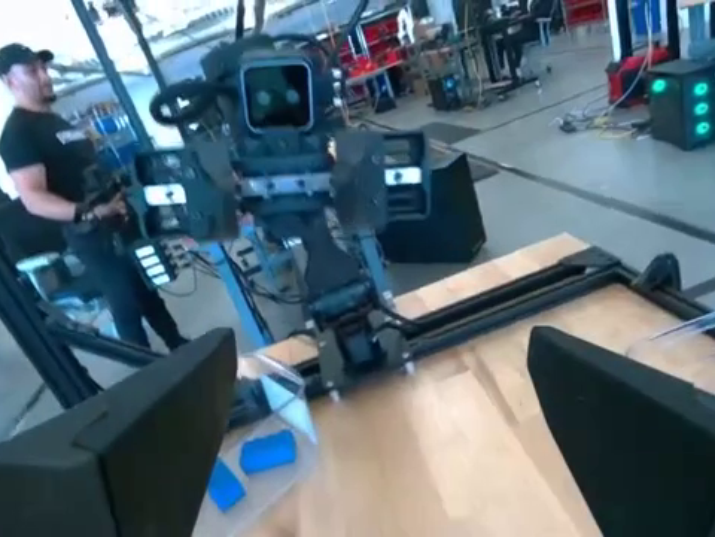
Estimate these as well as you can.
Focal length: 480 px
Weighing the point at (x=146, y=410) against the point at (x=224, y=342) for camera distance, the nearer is the point at (x=146, y=410).
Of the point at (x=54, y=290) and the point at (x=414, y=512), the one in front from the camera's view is the point at (x=414, y=512).
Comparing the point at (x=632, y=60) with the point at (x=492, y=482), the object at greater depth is the point at (x=632, y=60).
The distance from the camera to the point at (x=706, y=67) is 302.4 cm.
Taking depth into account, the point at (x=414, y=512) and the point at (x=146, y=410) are 45.1 cm apart.
